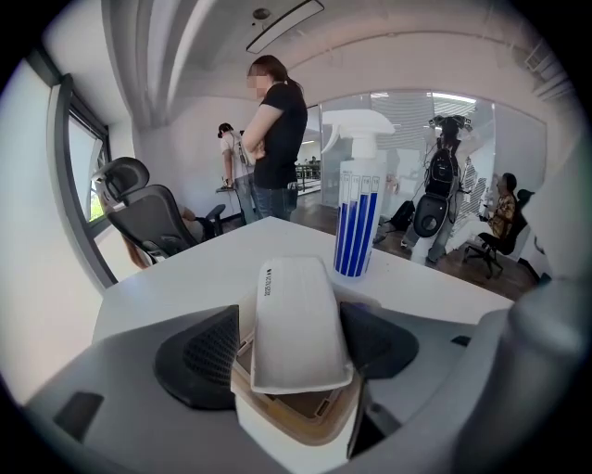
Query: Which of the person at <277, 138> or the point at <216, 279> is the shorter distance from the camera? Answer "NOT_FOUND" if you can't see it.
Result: point at <216, 279>
